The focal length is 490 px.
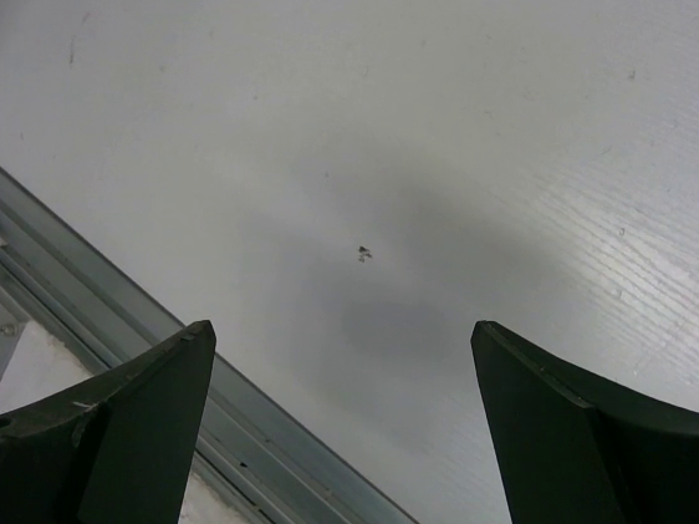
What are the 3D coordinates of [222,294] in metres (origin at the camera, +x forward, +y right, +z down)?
(0.336, -0.088, 0.022)

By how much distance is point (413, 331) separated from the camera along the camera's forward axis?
28.6 cm

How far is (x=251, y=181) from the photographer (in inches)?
12.85

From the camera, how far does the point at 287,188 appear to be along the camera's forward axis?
1.038ft

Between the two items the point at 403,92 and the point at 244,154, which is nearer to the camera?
the point at 403,92

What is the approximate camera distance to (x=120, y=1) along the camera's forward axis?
1.218 feet

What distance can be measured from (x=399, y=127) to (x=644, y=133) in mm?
128

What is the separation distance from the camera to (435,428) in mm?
282

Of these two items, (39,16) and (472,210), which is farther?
(39,16)

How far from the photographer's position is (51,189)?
1.312 ft

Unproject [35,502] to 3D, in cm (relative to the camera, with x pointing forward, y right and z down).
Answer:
(6.5, -4.2, 3.2)

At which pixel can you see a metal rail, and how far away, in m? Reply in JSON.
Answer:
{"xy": [81, 271], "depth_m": 0.405}

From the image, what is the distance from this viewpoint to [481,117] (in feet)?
0.89

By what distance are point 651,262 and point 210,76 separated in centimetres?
29.6

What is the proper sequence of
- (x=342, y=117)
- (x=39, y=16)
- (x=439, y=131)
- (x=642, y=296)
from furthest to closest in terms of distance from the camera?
(x=39, y=16), (x=342, y=117), (x=439, y=131), (x=642, y=296)

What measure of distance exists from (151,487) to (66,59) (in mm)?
408

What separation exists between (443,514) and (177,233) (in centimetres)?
25.3

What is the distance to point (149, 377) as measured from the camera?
0.335 ft
